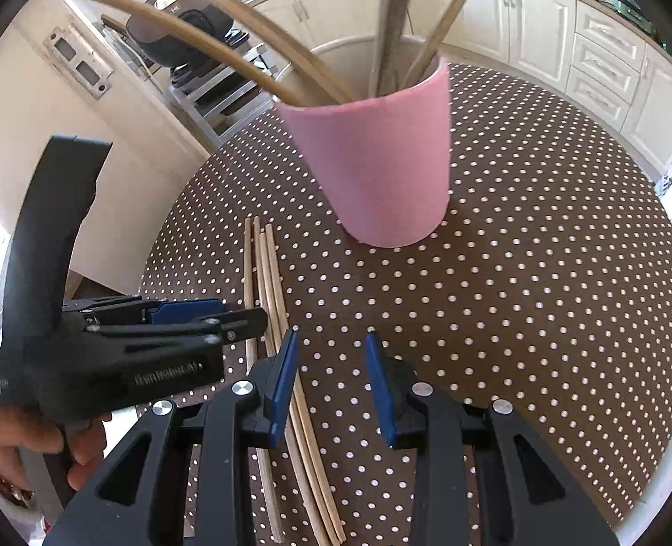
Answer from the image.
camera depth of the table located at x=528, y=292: 13 cm.
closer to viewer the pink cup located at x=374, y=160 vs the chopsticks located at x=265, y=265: The pink cup.
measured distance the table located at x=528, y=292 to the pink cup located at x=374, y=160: 12 cm.
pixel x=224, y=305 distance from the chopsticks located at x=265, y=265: 5 cm.
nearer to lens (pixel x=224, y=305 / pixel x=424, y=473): Pixel x=424, y=473.
